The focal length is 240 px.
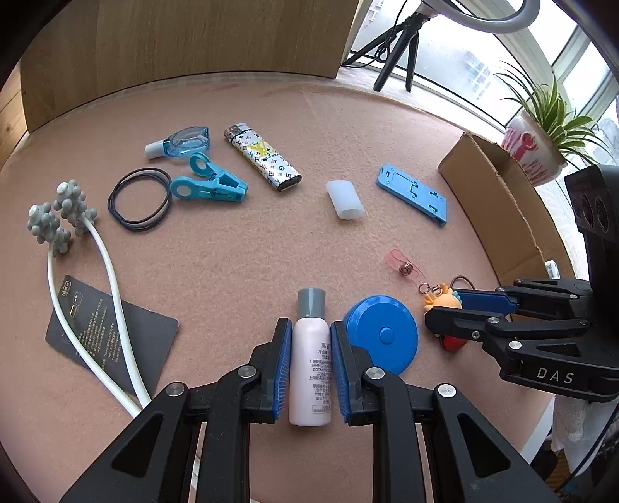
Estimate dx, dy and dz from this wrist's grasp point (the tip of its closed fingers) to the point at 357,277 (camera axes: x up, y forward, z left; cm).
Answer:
(2.5, 1.6, -3.0)

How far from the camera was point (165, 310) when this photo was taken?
0.109m

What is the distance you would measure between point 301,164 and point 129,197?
0.445 feet

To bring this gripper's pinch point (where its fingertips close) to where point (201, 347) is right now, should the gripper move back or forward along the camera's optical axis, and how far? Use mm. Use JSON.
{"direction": "back", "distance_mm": 24}

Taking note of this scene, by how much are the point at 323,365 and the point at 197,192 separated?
12.4 centimetres

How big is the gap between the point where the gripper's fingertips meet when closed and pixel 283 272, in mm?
32

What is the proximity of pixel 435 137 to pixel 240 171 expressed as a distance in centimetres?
29.3

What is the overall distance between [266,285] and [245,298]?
0.014 m

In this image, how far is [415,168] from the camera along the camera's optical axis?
22.4 cm

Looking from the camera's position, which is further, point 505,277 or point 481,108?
point 481,108

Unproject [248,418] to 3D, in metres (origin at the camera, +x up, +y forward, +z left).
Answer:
(-0.051, 0.063, 0.020)

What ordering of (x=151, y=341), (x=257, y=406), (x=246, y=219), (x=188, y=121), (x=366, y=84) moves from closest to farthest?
1. (x=257, y=406)
2. (x=151, y=341)
3. (x=246, y=219)
4. (x=188, y=121)
5. (x=366, y=84)

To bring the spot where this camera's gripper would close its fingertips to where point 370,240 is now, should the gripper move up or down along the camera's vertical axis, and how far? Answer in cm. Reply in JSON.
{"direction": "up", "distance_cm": 5.0}

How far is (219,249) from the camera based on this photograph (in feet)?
0.432

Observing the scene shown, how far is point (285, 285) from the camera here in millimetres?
133

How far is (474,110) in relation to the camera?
1.705 ft

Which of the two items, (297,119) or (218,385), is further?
(297,119)

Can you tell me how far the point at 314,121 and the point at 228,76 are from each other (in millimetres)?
156

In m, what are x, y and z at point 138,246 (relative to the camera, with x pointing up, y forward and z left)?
(0.009, 0.118, 0.105)

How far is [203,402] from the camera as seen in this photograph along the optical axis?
6.2 cm

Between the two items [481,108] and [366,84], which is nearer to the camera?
[366,84]

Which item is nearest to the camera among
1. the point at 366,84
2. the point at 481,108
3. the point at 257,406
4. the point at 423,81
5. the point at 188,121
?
the point at 257,406

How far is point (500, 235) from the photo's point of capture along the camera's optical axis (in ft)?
0.579

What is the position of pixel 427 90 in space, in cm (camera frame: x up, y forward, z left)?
(44.8, 44.5, -30.8)

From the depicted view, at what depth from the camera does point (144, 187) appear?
0.135m

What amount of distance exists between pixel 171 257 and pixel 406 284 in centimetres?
15.2

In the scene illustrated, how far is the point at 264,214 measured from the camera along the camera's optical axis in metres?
0.149
